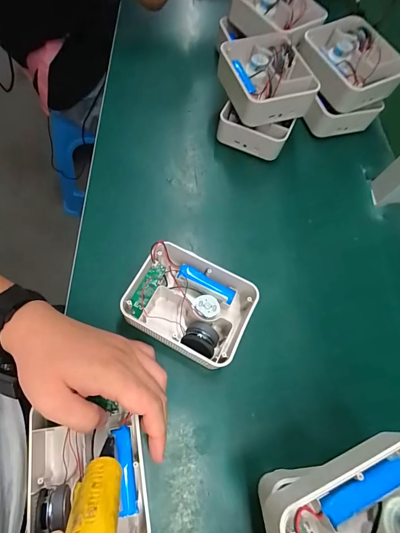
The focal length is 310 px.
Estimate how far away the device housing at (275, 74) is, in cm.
43.7
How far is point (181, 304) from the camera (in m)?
0.327
